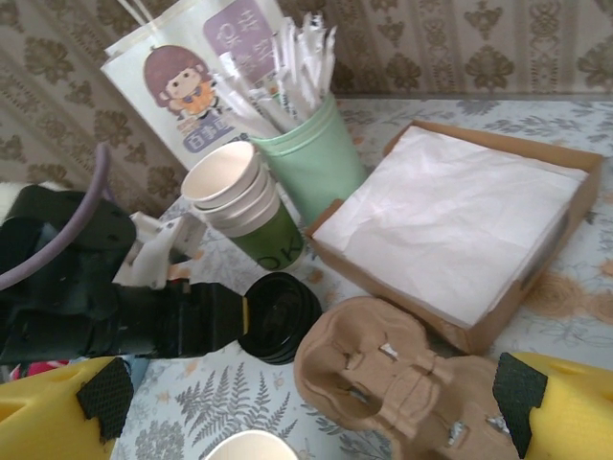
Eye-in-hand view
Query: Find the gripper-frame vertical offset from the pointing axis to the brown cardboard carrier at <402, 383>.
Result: down by 15.4 centimetres
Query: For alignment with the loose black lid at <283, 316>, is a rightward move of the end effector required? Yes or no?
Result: no
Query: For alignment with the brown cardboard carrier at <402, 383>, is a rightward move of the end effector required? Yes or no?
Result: yes
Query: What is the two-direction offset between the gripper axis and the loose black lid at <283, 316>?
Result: left by 2.7 centimetres and down by 17.6 centimetres
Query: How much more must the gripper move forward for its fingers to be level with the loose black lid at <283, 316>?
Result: roughly 24.6 centimetres
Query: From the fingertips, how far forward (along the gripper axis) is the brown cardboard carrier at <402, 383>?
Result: roughly 13.7 centimetres
